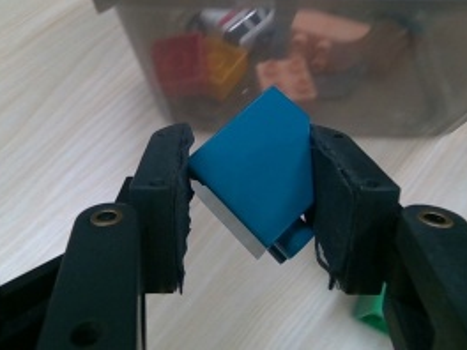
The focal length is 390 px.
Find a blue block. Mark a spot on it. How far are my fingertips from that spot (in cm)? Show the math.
Where the fingertips would meet: at (246, 163), depth ≈ 11.4 cm
Blue block: at (252, 163), depth ≈ 10.4 cm
Ahead = object depth - fingertip depth = 10.4 - 11.4 = -1.0 cm
Right of the fingertips ≈ 0.1 cm
Down from the fingertips ≈ -0.1 cm
Distance = sqrt(ahead^2 + right^2 + down^2) = sqrt((-1.0)^2 + 0.1^2 + (-0.1)^2) = 1.0 cm
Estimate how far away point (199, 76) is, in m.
0.194
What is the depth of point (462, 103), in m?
0.204
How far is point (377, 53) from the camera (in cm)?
16.9
